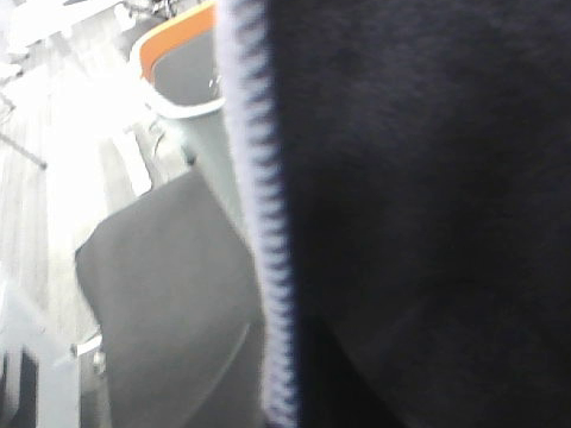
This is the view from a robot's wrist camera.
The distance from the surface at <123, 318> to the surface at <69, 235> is 180cm.
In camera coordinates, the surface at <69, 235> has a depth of 224cm.
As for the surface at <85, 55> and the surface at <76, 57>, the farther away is the surface at <85, 55>.
